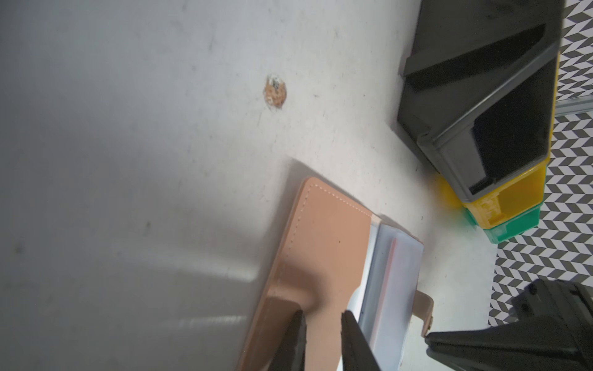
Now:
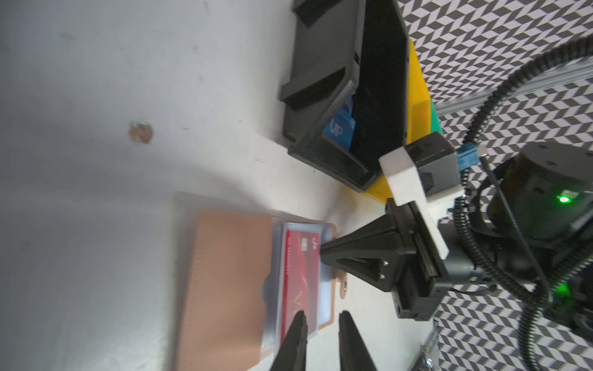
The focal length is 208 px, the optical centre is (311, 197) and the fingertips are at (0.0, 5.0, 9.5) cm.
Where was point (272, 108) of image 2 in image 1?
[392, 86]
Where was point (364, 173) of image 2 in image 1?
[481, 178]
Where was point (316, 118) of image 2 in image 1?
[474, 99]
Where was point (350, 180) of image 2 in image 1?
[461, 184]
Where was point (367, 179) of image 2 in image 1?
[481, 187]
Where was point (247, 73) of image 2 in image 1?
[376, 35]
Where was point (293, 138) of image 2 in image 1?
[424, 125]
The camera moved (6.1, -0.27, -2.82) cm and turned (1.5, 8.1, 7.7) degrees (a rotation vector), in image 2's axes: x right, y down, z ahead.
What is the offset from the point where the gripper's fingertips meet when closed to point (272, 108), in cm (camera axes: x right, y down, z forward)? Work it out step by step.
In image 1: (392, 86)
Lens distortion: small
With the camera's turn undone = (392, 86) rotated by (-1.5, -8.1, -7.7) degrees = (345, 90)
Shift in x = 345 - 272 = 73 px
Pixels from centre = 345 - 311 = 34 px
Depth = (focal length × move right - pixels from centre × move ahead) / shift = (208 × 6.1 - 34 × (-2.82)) / 73 = (1268.8 - (-95.88)) / 73 = 1364.68 / 73 = 18.7 cm
Right of the camera ≈ -3.5 cm
Down from the camera ≈ -7.5 cm
Offset = (right, down, depth) - fingertips = (-3.5, -7.5, 18.7) - (0.0, 5.0, 9.5) = (-3.5, -12.5, 9.2) cm
If I closed now, would that point be between the fingertips? no
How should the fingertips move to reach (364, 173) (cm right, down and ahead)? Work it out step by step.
In image 1: (481, 178)
Lens distortion: small
With the camera's turn undone = (481, 178) rotated by (-1.5, -8.1, -7.7) degrees = (433, 166)
Shift in x = 433 - 364 = 69 px
Pixels from centre = 433 - 311 = 122 px
Depth = (focal length × move right - pixels from centre × move ahead) / shift = (208 × 6.1 - 122 × (-2.82)) / 69 = (1268.8 - (-344.04)) / 69 = 1612.84 / 69 = 23.4 cm
Right of the camera ≈ 6.0 cm
Down from the camera ≈ -2.5 cm
Offset = (right, down, depth) - fingertips = (6.0, -2.5, 23.4) - (0.0, 5.0, 9.5) = (6.0, -7.5, 13.9) cm
If I closed now, would that point be between the fingertips? no
